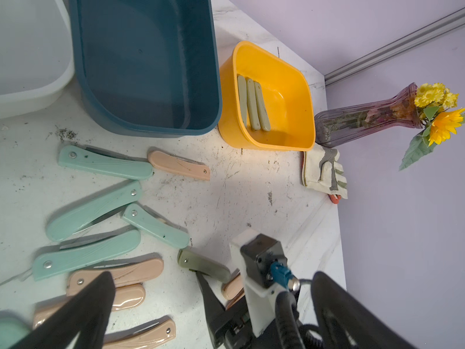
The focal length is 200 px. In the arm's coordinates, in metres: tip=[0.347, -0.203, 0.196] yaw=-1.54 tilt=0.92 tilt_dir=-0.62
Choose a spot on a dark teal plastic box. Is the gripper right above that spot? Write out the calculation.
Dark teal plastic box: at (145, 44)
Spot straight below the gripper: (124, 246)
Offset right in the picture ≈ 0.002 m
Offset up in the picture ≈ 0.252 m
Picture right, in the arm's axes = (cos(yaw), sin(yaw)) = (cos(-1.54), sin(-1.54)) = (0.031, -1.000)
Picture up, in the arm's axes = (-sin(yaw), cos(yaw)) = (1.000, 0.031)
Move = offset right × picture right + offset up × picture up = 0.002 × (0.031, -1.000) + 0.252 × (1.000, 0.031) = (0.252, 0.006) m
Target = tip + move = (0.347, -0.203) + (0.252, 0.006) = (0.599, -0.197) m
Length of the move = √(0.252² + 0.006²) = 0.252 m
Lined up (within 0.02 m)? 0.252 ≥ 0.02, so no
